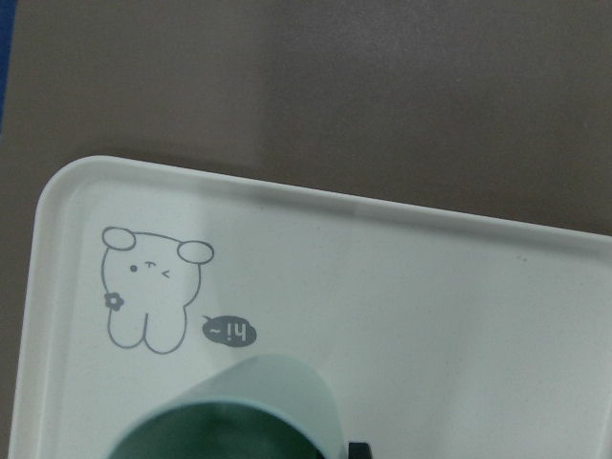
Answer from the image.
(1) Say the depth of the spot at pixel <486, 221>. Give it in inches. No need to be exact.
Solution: approximately 8 in
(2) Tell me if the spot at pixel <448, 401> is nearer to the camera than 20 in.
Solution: yes
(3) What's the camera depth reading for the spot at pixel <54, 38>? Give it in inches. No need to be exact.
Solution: approximately 9 in
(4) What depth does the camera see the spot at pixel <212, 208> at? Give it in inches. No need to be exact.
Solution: approximately 9 in
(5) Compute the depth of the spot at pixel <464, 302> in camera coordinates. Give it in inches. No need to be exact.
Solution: approximately 9 in
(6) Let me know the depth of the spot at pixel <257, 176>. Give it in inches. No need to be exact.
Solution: approximately 9 in
